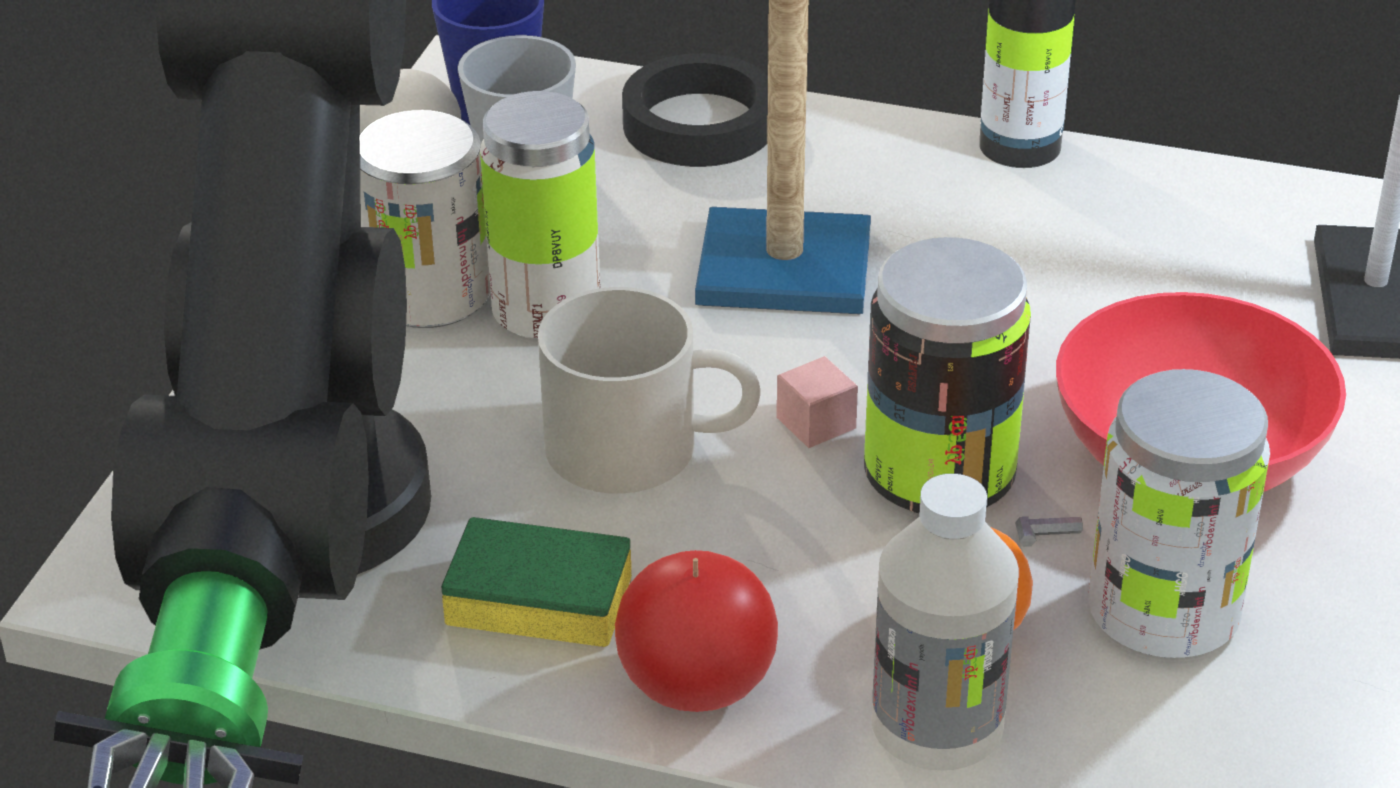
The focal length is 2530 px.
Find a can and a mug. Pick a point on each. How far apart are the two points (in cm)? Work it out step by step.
Can: pixel (429, 210), depth ≈ 143.9 cm
Mug: pixel (631, 411), depth ≈ 134.3 cm
Offset in the image plane ≈ 16.4 cm
Depth offset = 143.9 - 134.3 = 9.6 cm
Straight-line distance = √(offset in the image plane² + depth offset²) = √(16.4² + 9.6²) = 19.0 cm
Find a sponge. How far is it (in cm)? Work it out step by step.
Location: (537, 581)
Edge pixels: (448, 569), (623, 593)
Size in pixels = √((623 - 448)² + (593 - 569)²) = 177 px
Real size ≈ 9.1 cm
Depth = focal length × real size / size in pixels = 2530 × 9.1 / 177 = 130.1 cm
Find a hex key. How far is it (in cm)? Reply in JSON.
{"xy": [1046, 528], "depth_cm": 134.4}
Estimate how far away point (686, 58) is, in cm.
168.6
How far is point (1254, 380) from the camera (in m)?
1.419
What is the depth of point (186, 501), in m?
1.183
